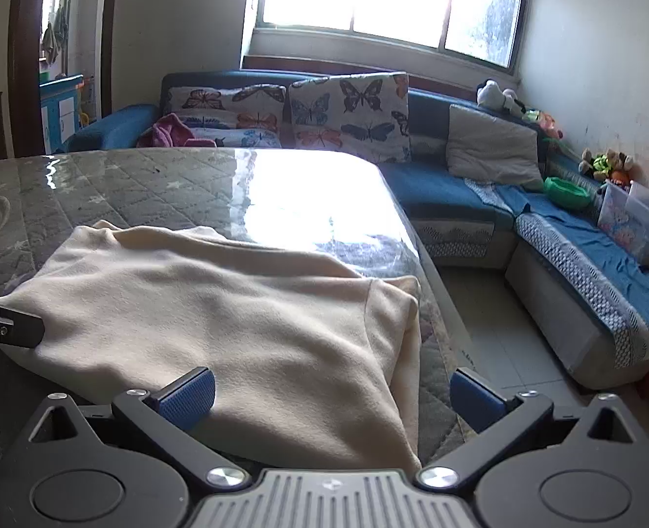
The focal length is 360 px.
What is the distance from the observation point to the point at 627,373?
91.7cm

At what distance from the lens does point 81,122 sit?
310.9cm

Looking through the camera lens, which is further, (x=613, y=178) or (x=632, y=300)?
(x=613, y=178)

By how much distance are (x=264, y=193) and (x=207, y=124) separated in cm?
141.8

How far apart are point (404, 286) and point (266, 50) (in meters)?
2.512

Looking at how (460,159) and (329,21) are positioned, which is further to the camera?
(329,21)

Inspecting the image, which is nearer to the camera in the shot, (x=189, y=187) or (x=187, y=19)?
(x=189, y=187)

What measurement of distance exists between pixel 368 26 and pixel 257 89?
50.82 inches

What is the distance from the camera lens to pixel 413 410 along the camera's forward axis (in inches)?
6.68

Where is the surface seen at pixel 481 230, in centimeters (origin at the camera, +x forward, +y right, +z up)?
(144.0, 66.3, 14.9)

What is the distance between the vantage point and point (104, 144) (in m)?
1.129

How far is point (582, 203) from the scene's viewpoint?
1.494 meters

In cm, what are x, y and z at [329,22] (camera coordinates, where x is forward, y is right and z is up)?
(226.0, 2.3, 179.0)

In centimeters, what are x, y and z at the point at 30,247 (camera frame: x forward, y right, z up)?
(26.6, -28.4, 2.1)

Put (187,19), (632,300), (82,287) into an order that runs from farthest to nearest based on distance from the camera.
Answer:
(187,19) → (632,300) → (82,287)

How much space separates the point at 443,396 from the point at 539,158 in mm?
2216

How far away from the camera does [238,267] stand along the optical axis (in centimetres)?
24.4

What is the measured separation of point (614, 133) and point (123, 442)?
2.360 m

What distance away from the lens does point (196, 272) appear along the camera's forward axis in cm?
23.1

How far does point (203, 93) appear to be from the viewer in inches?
63.51

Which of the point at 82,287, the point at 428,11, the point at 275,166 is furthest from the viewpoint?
the point at 428,11

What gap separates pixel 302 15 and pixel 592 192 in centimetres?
223.9

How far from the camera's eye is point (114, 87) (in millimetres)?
1699
